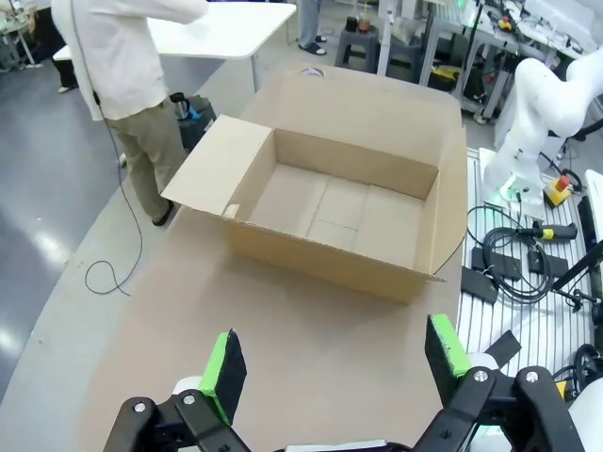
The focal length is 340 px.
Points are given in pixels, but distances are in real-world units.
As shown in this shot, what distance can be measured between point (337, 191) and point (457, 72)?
213.1 cm

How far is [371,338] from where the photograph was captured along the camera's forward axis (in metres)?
0.555

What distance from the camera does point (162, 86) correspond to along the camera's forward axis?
1105mm

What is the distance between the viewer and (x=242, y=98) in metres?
2.363

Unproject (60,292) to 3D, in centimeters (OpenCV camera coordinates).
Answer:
(-129.7, 34.3, 152.2)

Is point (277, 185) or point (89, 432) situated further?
point (277, 185)

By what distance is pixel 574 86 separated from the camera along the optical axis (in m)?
0.566

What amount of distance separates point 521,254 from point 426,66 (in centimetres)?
173.8

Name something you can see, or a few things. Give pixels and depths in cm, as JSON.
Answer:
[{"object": "box", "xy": [330, 202], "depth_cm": 71.3}]

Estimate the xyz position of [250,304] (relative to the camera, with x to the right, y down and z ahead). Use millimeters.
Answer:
(-86, 133, 591)

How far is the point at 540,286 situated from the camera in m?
0.717

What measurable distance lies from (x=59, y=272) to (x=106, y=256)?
1.087 ft

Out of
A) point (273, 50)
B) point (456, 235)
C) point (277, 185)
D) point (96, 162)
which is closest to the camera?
point (456, 235)

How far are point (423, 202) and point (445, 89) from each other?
2011mm

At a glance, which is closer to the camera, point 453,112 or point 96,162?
point 453,112

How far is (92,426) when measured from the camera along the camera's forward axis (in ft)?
1.483

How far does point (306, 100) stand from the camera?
2.129 ft

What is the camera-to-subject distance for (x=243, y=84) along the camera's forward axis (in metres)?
2.471
